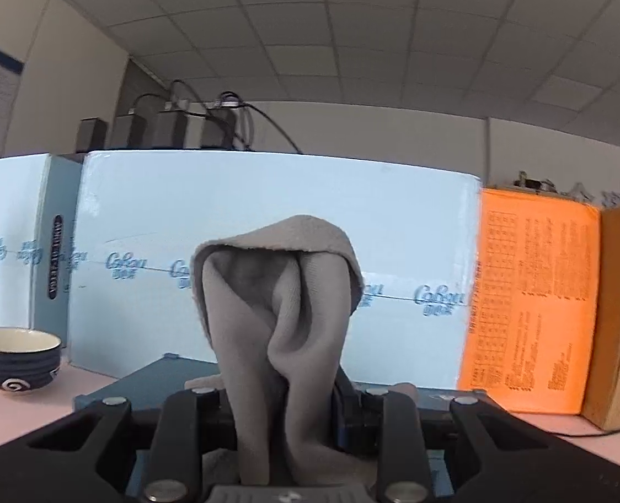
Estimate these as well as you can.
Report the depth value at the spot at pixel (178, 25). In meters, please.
2.85

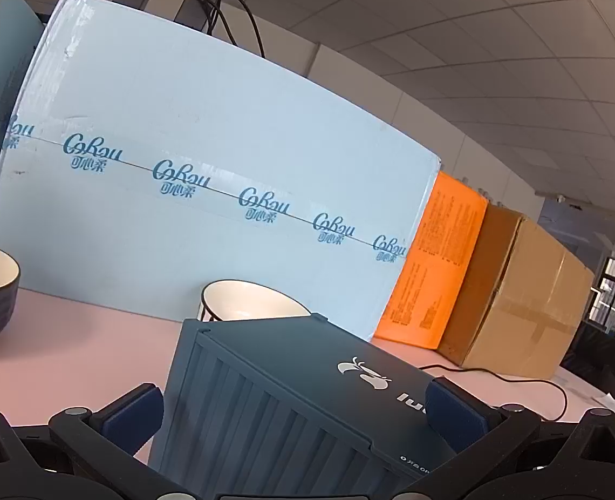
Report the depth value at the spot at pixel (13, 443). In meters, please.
0.06

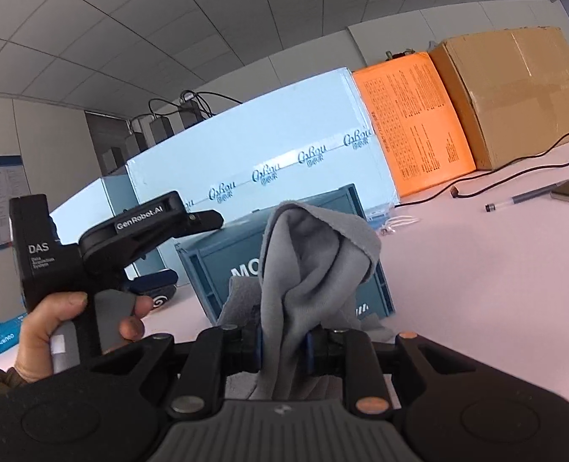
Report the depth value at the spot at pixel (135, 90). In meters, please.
3.37

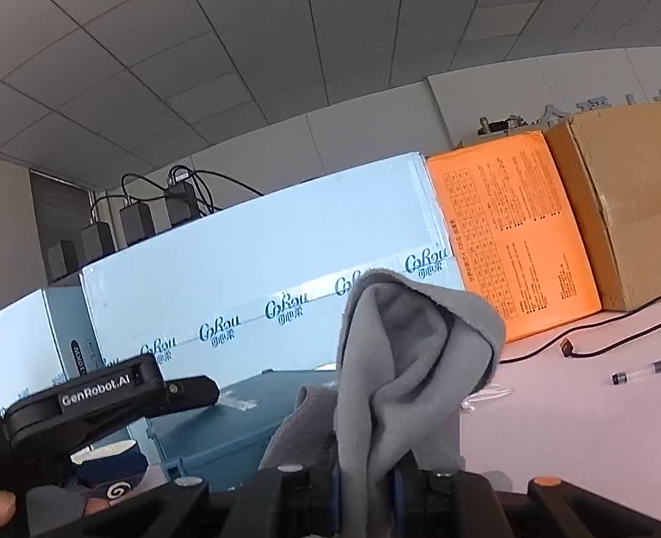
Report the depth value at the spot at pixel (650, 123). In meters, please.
0.57

